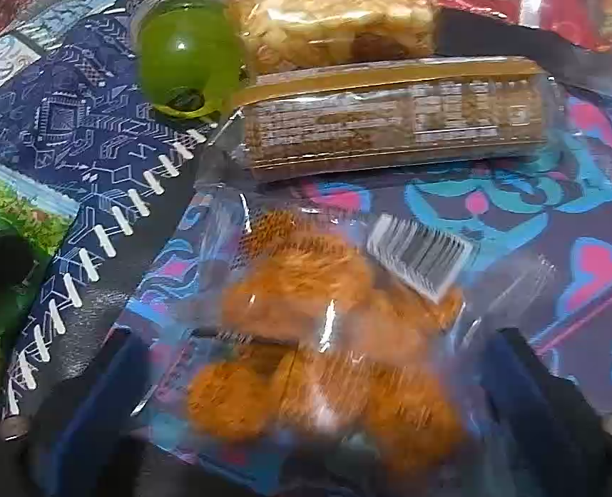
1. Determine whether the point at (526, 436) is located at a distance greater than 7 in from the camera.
No.
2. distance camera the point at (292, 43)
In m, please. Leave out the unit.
0.142
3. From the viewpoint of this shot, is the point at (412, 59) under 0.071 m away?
No.
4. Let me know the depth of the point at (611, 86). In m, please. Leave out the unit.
0.161
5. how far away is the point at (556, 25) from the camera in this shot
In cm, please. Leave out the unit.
14.7
